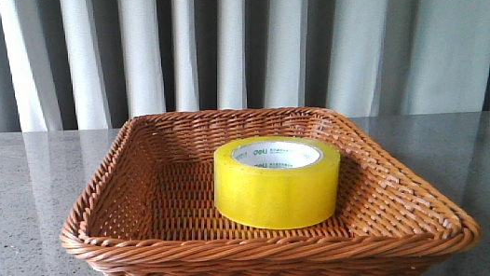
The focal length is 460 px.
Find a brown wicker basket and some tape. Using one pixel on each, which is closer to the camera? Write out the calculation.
Brown wicker basket: pixel (145, 224), depth ≈ 40.0 cm
Tape: pixel (276, 182), depth ≈ 36.2 cm
Depths: 36.2 < 40.0
Closer to the camera: tape
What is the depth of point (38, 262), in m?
0.375
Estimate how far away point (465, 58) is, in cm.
73.5
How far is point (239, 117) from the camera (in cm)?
54.9
